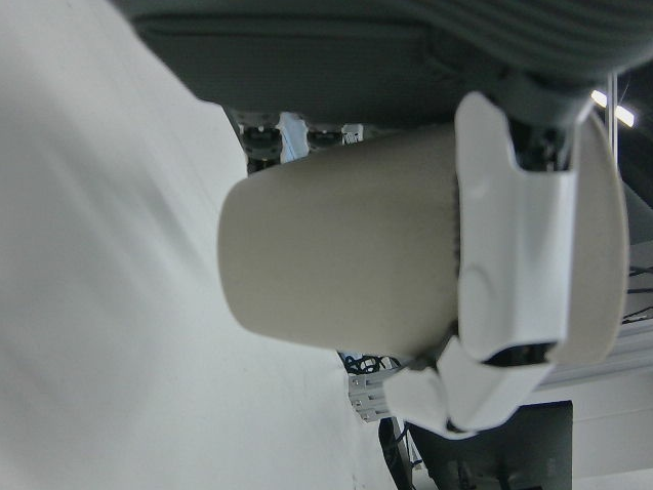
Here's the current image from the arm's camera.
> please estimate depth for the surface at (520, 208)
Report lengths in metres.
Its depth is about 0.07 m.
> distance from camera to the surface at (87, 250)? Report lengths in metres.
Roughly 0.23 m from the viewpoint.
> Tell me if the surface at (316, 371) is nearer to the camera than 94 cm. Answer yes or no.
Yes
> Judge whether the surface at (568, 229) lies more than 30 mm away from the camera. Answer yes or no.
Yes
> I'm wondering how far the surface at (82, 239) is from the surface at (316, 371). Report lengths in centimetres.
Roughly 35 cm.
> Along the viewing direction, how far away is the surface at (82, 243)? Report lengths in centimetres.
Roughly 23 cm.
